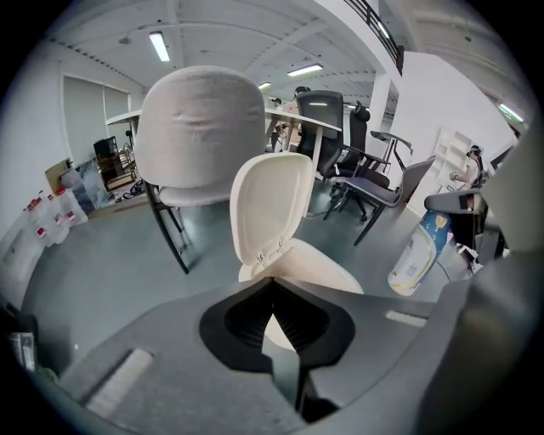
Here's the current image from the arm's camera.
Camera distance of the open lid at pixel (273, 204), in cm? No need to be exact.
25 centimetres.
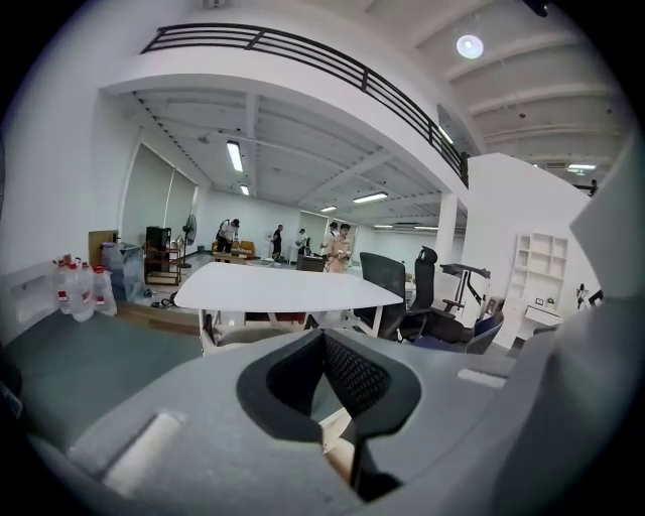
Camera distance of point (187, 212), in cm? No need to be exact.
394 centimetres.
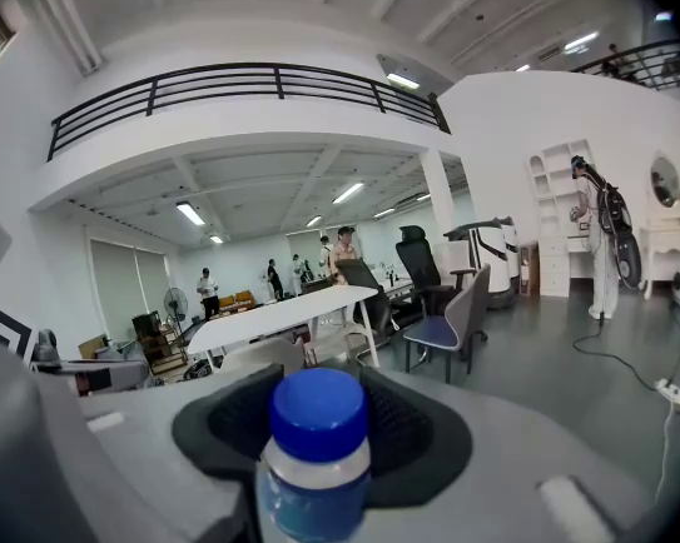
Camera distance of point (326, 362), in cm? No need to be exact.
177 centimetres.
